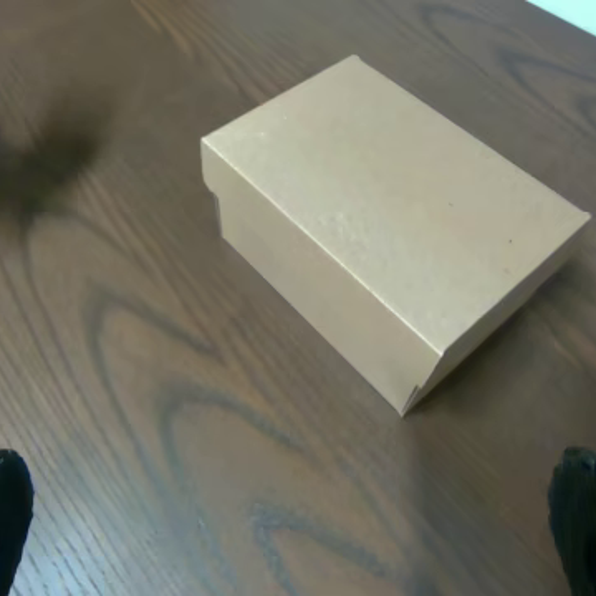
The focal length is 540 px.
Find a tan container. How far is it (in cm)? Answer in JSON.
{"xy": [394, 225], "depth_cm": 29.6}
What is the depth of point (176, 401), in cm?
35.2
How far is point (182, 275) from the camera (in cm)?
40.3
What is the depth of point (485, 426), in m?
0.343
